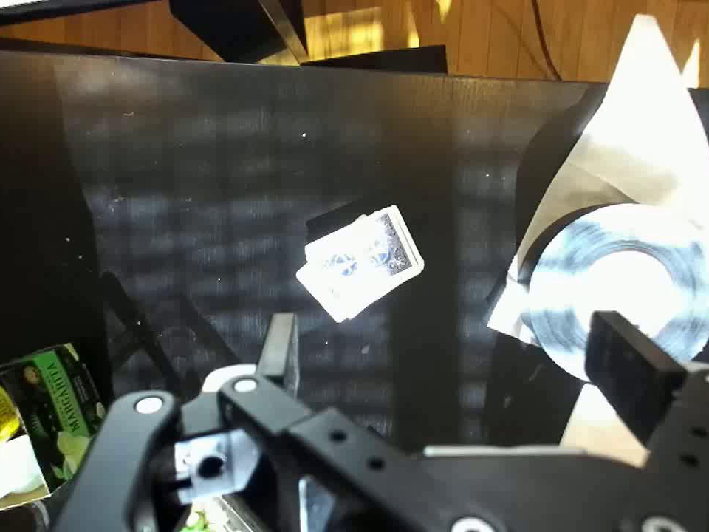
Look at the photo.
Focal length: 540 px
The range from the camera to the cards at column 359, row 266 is 20 in.
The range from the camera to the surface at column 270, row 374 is 5 in.
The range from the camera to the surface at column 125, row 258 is 21 in.
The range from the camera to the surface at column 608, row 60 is 50 in.
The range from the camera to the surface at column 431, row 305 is 20 in.
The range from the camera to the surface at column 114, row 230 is 21 in.
